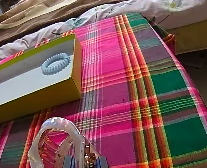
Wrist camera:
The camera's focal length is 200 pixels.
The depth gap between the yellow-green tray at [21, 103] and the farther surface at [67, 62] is 8.6 cm.
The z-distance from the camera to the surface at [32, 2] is 126.0 cm.
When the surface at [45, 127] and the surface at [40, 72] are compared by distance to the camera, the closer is the surface at [45, 127].
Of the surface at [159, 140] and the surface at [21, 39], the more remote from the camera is the surface at [21, 39].
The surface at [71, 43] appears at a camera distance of 35.1 cm.
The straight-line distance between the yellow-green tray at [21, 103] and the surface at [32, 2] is 126.3 cm.
